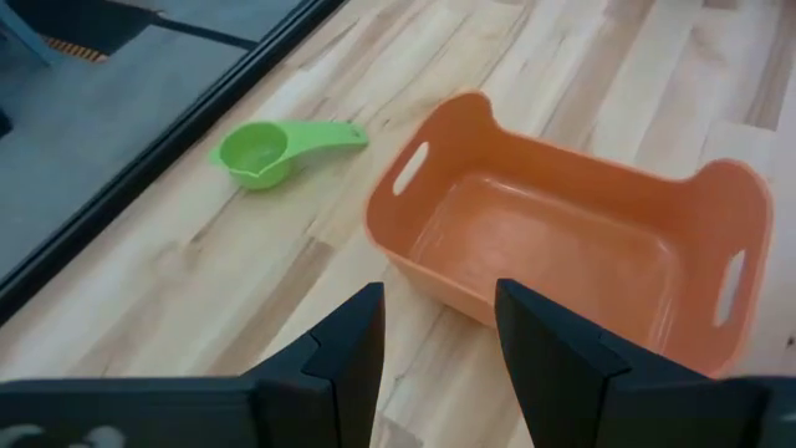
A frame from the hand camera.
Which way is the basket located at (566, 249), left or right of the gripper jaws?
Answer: right
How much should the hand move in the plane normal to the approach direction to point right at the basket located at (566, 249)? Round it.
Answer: right: 5 inches, then down: 3 inches
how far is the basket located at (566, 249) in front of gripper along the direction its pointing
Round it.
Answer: about 7 inches
